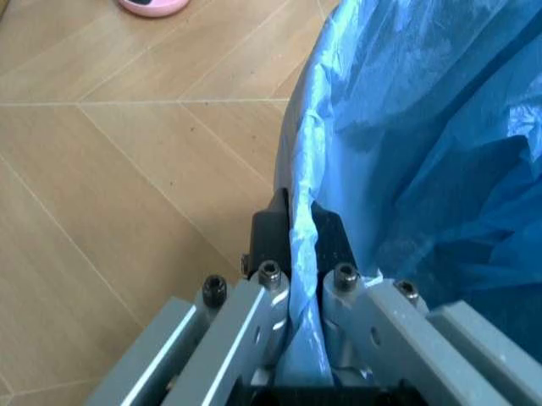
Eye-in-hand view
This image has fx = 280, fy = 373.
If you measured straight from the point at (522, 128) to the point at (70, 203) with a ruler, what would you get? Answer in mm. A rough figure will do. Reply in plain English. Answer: The 3D distance between the point at (522, 128) and the point at (70, 203) comes to 587mm.
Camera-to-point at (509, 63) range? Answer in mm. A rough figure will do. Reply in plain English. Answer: In this image, the depth of the point at (509, 63) is roughly 162mm.
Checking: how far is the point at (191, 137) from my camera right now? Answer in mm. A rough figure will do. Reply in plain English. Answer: The z-distance from the camera to the point at (191, 137) is 562mm.
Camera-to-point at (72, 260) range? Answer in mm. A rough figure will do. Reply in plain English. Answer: The point at (72, 260) has a depth from the camera of 437mm.
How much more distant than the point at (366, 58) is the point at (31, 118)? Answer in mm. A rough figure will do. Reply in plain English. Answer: Subtracting the depth of the point at (366, 58) from that of the point at (31, 118) gives 363mm.
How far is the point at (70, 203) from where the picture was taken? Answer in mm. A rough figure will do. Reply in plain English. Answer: The distance between the lens and the point at (70, 203) is 473mm.
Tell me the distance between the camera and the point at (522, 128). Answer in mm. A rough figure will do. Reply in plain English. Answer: From where the picture was taken, the point at (522, 128) is about 169mm away.
